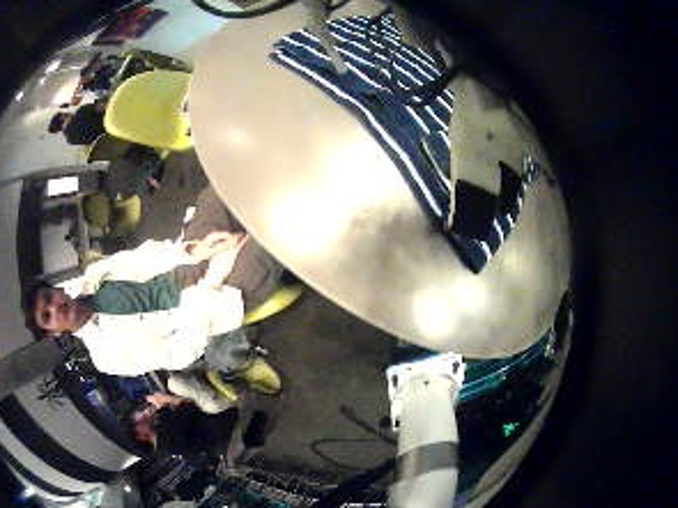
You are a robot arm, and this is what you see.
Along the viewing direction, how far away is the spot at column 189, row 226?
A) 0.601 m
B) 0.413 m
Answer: B) 0.413 m
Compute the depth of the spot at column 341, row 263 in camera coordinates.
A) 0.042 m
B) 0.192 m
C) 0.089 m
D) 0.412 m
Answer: B) 0.192 m
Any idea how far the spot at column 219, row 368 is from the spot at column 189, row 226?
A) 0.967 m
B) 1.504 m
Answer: A) 0.967 m
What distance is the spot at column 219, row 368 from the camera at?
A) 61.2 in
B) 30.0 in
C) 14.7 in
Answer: B) 30.0 in
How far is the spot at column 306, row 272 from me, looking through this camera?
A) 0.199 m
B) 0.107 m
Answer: A) 0.199 m
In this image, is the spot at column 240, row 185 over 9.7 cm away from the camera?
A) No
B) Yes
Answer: B) Yes
